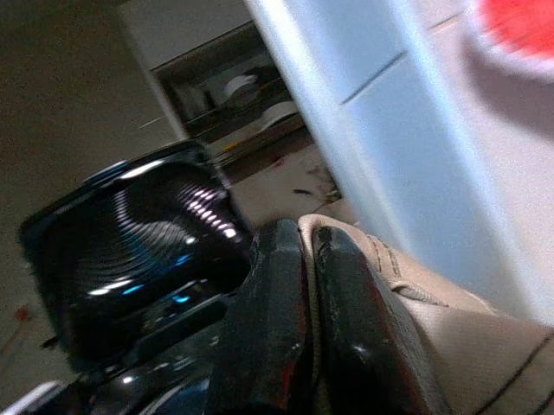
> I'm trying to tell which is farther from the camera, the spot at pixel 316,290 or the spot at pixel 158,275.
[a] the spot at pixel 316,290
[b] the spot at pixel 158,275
b
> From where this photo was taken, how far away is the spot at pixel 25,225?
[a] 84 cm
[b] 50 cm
a
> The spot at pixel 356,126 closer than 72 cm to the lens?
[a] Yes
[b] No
a
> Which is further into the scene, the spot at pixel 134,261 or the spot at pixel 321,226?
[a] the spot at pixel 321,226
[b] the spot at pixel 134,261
b
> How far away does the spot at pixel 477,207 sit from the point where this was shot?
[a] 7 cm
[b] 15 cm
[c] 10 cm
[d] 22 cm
d
